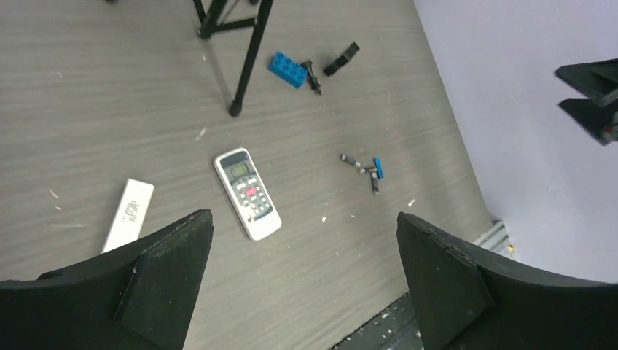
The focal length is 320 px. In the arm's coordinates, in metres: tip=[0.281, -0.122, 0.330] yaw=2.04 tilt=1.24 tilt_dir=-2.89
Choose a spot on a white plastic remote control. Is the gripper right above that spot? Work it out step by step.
White plastic remote control: pixel (239, 175)
Going straight down, the gripper lands at: (177, 252)
Gap right in the image ≈ 0.069 m
Gap up in the image ≈ 0.111 m
Image right, in the arm's axes = (cos(yaw), sin(yaw)) = (cos(2.04), sin(2.04)) = (-0.452, 0.892)
Image up, in the arm's axes = (-sin(yaw), cos(yaw)) = (-0.892, -0.452)
Move = gap right * image right + gap up * image up = 0.069 * (-0.452, 0.892) + 0.111 * (-0.892, -0.452) = (-0.130, 0.011) m
Goal = tip + move = (0.281, -0.122) + (-0.130, 0.011) = (0.151, -0.111) m
Length of the move = sqrt((-0.130)^2 + 0.011^2) = 0.130 m
Lined up (within 0.02 m)? 0.130 >= 0.02, so no
